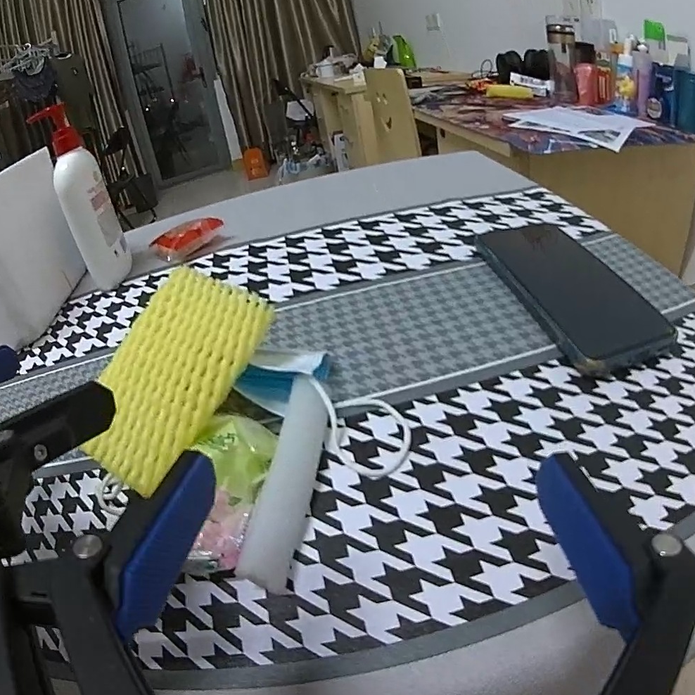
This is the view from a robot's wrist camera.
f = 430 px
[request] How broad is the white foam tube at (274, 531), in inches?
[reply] 0.8 in
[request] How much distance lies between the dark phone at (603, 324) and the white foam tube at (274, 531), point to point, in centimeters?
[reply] 20.6 cm
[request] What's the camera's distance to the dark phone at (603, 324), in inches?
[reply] 9.0 in
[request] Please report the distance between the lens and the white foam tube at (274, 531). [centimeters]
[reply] 15.6 cm
